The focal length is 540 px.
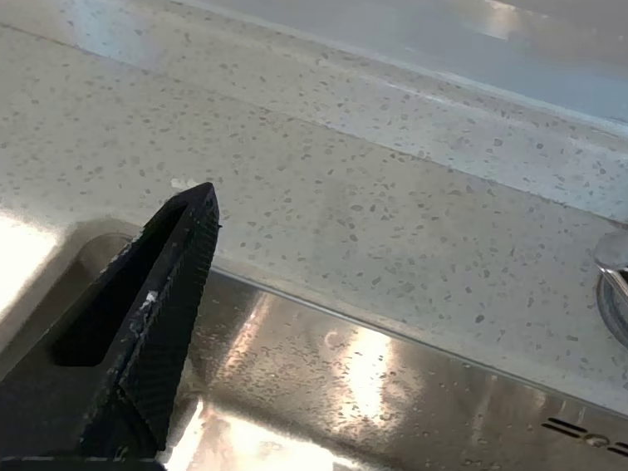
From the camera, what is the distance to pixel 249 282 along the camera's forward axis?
22.8 cm

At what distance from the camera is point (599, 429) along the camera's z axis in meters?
0.21

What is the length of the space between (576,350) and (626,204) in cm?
7.2

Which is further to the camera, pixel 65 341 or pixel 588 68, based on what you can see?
pixel 588 68

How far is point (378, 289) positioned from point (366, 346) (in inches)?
1.19

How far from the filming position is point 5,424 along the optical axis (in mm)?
72

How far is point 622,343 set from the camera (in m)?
0.20

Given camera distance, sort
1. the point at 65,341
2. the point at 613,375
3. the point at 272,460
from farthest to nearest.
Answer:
the point at 272,460, the point at 613,375, the point at 65,341

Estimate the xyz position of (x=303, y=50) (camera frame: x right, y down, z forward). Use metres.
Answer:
(-0.004, -0.083, 0.243)

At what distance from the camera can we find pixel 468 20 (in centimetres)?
20.9

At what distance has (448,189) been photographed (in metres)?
0.24

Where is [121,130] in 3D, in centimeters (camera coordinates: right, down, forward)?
(-8.5, -4.7, 25.3)

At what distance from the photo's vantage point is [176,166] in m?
0.24

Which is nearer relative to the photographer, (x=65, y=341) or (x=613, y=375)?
(x=65, y=341)

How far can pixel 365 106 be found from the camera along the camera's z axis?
0.24m

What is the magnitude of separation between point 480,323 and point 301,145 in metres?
0.11

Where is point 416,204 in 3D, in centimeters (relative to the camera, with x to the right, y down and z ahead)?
(4.5, -1.4, 23.5)

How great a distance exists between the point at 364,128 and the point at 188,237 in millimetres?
159

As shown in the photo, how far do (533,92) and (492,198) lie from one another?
4.9cm

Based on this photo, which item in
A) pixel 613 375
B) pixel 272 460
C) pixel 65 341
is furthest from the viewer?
pixel 272 460

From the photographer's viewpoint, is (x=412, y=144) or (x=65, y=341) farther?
(x=412, y=144)

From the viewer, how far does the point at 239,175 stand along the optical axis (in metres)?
0.24

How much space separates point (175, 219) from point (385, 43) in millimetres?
153
